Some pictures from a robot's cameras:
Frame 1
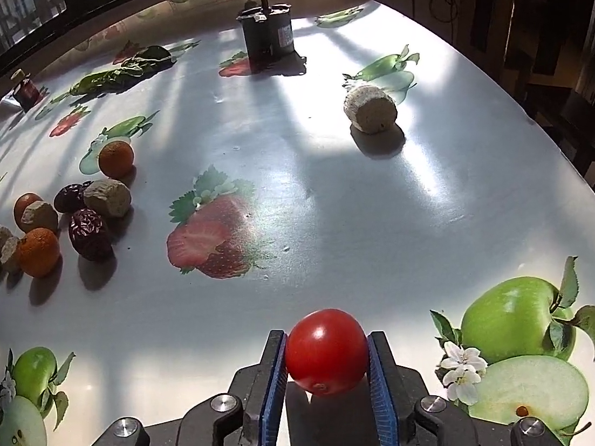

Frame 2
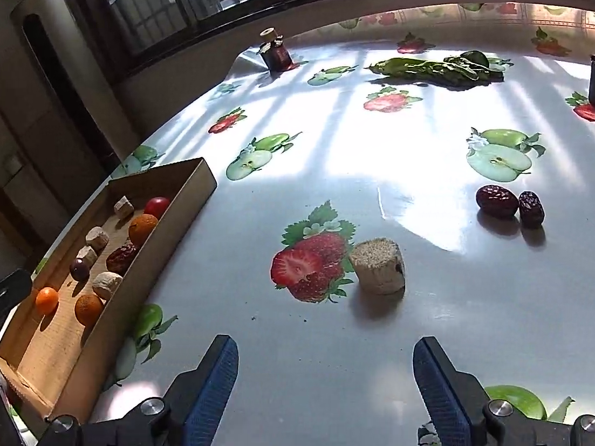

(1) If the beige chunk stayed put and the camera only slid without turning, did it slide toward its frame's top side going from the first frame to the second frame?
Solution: yes
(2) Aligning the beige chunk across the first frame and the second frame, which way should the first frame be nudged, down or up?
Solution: down
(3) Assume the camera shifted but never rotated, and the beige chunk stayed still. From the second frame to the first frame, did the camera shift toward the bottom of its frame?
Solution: yes
